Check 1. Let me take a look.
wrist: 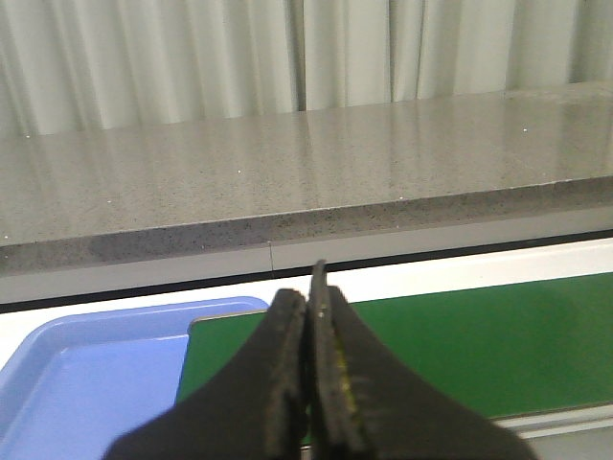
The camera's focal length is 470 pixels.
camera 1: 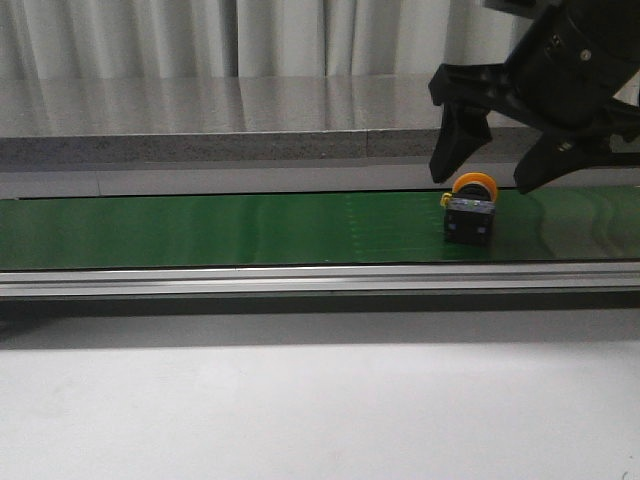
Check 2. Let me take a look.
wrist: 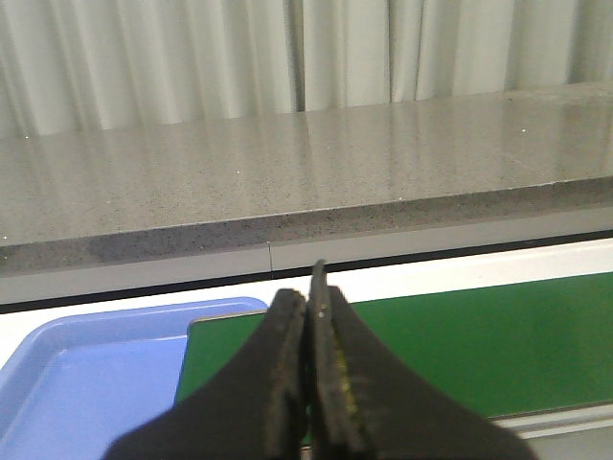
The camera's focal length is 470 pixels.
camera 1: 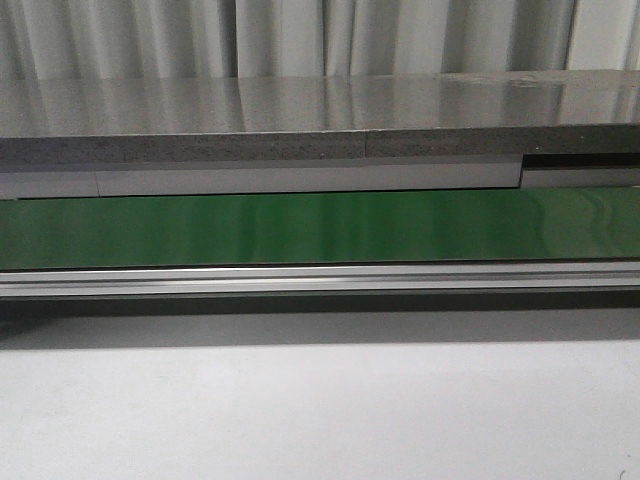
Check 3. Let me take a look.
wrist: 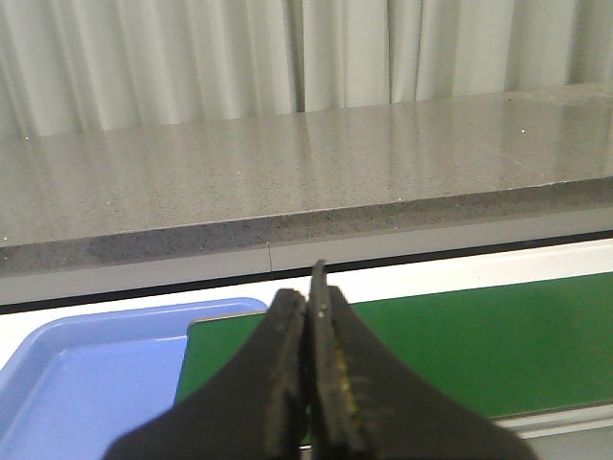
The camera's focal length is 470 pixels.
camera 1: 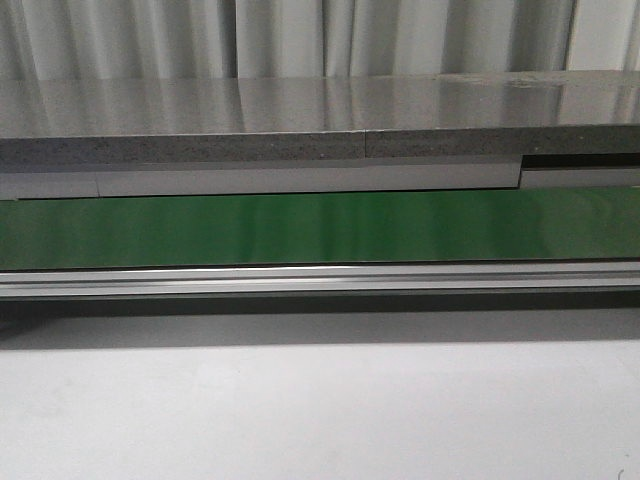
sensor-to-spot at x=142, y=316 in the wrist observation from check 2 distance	52.5 cm
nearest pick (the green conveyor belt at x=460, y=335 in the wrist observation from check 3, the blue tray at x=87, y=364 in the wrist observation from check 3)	The green conveyor belt
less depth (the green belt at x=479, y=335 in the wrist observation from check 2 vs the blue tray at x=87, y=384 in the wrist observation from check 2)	The green belt
